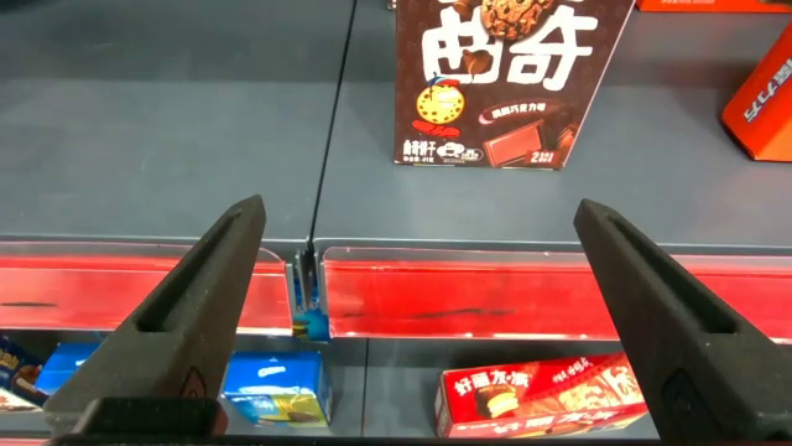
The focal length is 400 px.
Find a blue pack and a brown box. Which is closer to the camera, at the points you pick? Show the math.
Blue pack: at (276, 389), depth ~ 48.0 cm
Brown box: at (504, 60), depth ~ 20.0 cm
Depths: 20.0 < 48.0
Answer: brown box
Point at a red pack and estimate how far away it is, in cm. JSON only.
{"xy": [573, 395], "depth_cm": 48.1}
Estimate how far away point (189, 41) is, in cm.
31.9
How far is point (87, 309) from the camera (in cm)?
23.2
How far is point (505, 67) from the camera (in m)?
0.20
